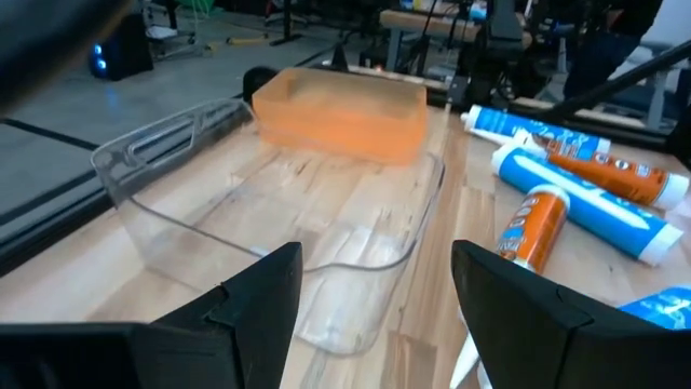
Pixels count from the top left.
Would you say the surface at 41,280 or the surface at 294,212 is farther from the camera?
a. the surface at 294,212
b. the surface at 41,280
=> a
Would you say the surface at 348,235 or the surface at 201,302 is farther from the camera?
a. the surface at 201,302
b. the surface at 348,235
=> b
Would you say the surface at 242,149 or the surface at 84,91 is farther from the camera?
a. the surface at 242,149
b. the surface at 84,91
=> b
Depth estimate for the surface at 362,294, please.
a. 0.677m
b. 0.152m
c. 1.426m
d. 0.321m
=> d
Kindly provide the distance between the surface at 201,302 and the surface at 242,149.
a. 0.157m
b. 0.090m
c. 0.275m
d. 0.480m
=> d
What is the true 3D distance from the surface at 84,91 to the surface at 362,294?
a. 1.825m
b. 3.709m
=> b
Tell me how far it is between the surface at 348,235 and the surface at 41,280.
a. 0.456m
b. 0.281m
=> b
